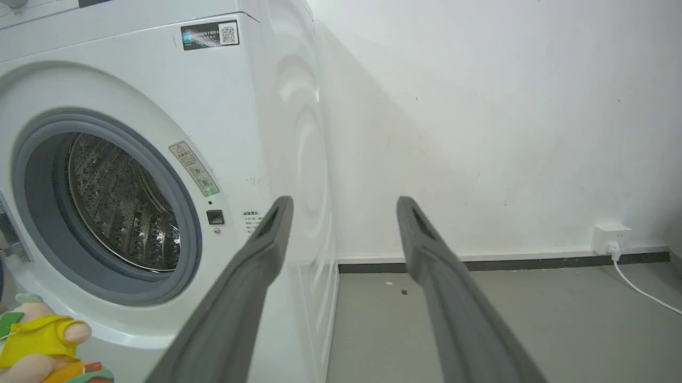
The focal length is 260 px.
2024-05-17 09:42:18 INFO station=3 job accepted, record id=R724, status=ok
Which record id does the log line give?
The record id is R724.
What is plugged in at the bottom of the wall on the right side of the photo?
A white plug with a white cable is in the socket there.
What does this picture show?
A white front-loading washing machine stands against a white wall on a grey floor, with colourful toy-like objects at the lower left and two grey gripper fingers reaching into view.
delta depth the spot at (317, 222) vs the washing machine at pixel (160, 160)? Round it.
around 26 centimeters
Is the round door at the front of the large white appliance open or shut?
It is open.
